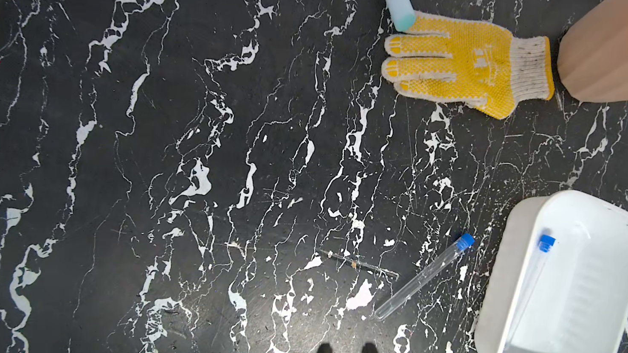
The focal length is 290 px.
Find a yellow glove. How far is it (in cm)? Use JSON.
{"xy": [457, 60], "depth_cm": 35.6}
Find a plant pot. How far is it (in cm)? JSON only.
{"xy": [613, 67], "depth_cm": 32.1}
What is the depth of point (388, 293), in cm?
37.0
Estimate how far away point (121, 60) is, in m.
0.307
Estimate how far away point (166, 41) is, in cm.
31.4
